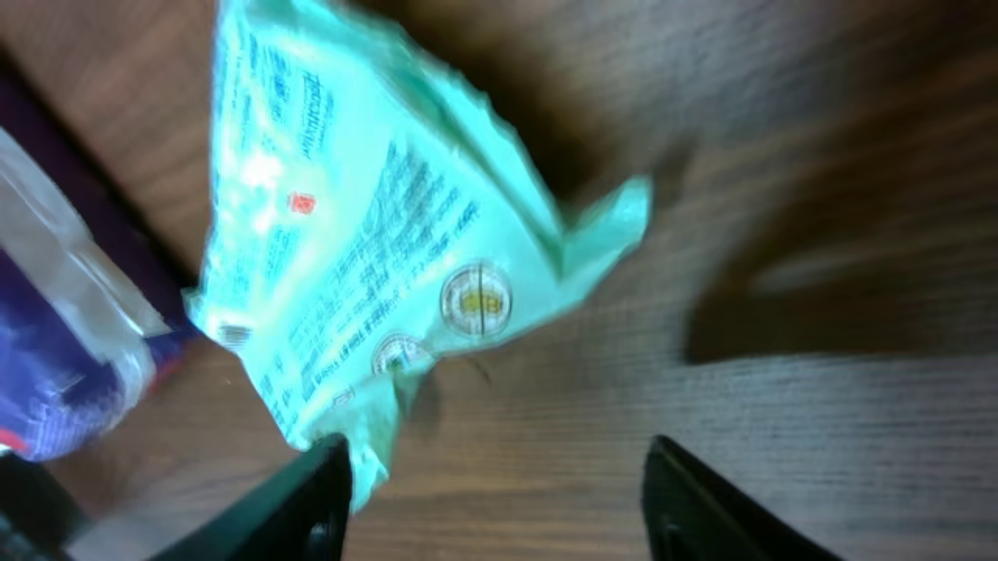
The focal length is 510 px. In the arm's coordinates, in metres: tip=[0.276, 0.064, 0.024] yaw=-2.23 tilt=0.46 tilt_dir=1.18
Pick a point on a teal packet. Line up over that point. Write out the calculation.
Teal packet: at (396, 254)
Where the gripper would land: (559, 352)
Offset right in the image ≈ -0.020 m
Offset up in the image ≈ 0.037 m
Image right, in the arm's axes = (cos(yaw), sin(yaw)) = (cos(-2.23), sin(-2.23)) = (-0.612, -0.790)
Image up, in the arm's axes = (-sin(yaw), cos(yaw)) = (0.790, -0.612)
Move = offset right × image right + offset up × image up = -0.020 × (-0.612, -0.790) + 0.037 × (0.790, -0.612) = (0.041, -0.007) m
New position = tip + move = (0.276, 0.064) + (0.041, -0.007) = (0.317, 0.057) m
Length of the move = √(0.041² + (-0.007)²) = 0.042 m
Lined up already (within 0.02 m)? 0.042 ≥ 0.02, so no
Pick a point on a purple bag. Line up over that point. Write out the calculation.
Purple bag: at (95, 328)
Where the gripper would land: (559, 352)
Offset right in the image ≈ -0.140 m
Offset up in the image ≈ -0.016 m (measured in the arm's xy plane; from this camera angle, the point appears above the landing spot)
Image right, in the arm's axes = (cos(yaw), sin(yaw)) = (cos(-2.23), sin(-2.23)) = (-0.612, -0.790)
Image up, in the arm's axes = (-sin(yaw), cos(yaw)) = (0.790, -0.612)
Move = offset right × image right + offset up × image up = -0.140 × (-0.612, -0.790) + (-0.016) × (0.790, -0.612) = (0.073, 0.120) m
New position = tip + move = (0.276, 0.064) + (0.073, 0.120) = (0.349, 0.184) m
Length of the move = √(0.073² + 0.120²) = 0.140 m
Lined up already (within 0.02 m)? 0.140 ≥ 0.02, so no
